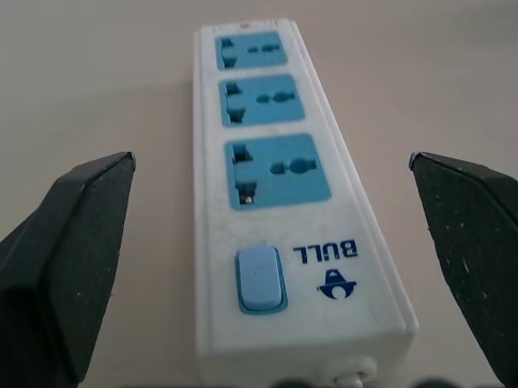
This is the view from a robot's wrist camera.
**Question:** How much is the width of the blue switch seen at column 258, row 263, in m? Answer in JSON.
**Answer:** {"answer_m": 0.012}

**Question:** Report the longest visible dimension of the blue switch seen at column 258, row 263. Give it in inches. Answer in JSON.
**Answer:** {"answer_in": 0.7}

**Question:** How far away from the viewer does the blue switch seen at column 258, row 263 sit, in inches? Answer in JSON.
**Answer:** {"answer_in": 4.4}

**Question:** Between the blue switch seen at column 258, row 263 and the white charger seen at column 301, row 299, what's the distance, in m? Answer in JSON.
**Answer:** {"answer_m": 0.014}

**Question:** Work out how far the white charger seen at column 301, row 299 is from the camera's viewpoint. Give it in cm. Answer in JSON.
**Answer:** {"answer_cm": 10.6}

